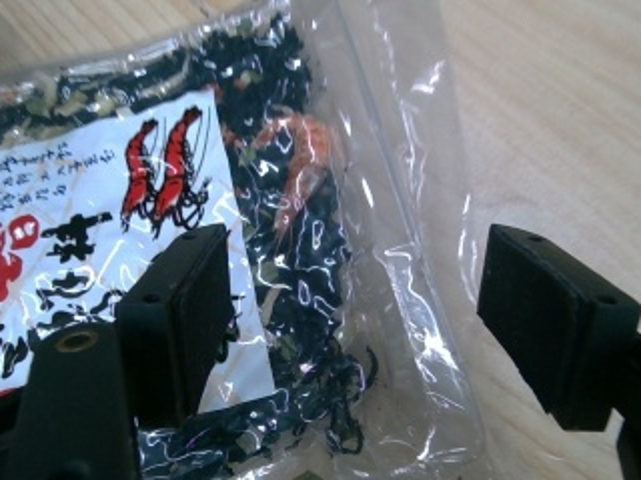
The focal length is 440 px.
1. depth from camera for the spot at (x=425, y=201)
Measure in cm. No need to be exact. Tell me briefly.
The spot at (x=425, y=201) is at a depth of 14 cm.
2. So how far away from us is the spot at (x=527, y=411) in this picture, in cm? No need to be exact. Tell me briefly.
From the viewpoint of this photo, the spot at (x=527, y=411) is 13 cm away.
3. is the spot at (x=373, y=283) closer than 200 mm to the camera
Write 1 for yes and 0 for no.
1
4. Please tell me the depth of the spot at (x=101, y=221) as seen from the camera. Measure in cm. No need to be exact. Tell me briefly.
The camera is separated from the spot at (x=101, y=221) by 13 cm.
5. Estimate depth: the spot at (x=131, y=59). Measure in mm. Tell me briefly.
From the lens, the spot at (x=131, y=59) is about 161 mm away.
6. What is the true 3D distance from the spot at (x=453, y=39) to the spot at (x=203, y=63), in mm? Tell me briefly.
Straight-line distance, the spot at (x=453, y=39) to the spot at (x=203, y=63): 90 mm.
